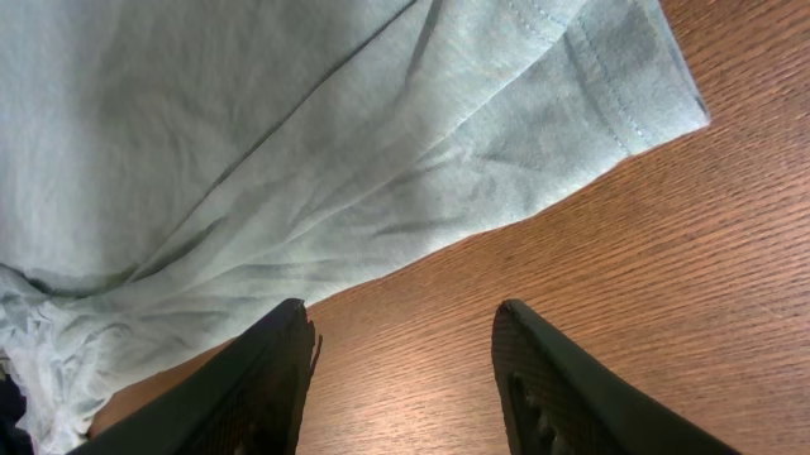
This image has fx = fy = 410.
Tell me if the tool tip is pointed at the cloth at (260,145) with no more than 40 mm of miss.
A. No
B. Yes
A. No

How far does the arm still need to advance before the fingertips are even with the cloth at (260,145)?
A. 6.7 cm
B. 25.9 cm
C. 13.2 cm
C. 13.2 cm

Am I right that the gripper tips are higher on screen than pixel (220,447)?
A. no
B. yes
B. yes

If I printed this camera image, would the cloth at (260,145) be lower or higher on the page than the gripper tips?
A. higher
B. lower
A. higher

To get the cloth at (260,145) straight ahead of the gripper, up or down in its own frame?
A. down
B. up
B. up

